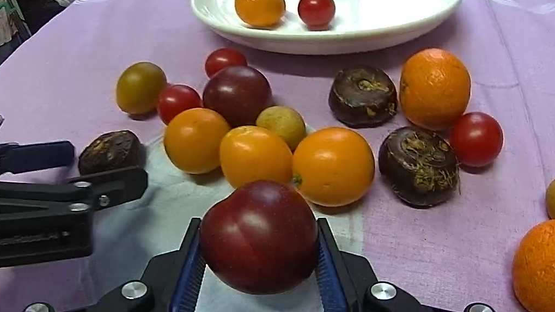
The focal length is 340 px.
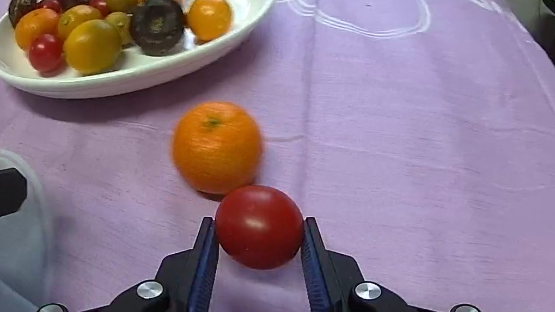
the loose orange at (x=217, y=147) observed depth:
15 centimeters
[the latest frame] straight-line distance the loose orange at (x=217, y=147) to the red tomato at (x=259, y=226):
5 centimeters
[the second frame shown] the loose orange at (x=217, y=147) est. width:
4 centimeters
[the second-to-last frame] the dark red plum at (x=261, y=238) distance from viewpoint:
10 centimeters
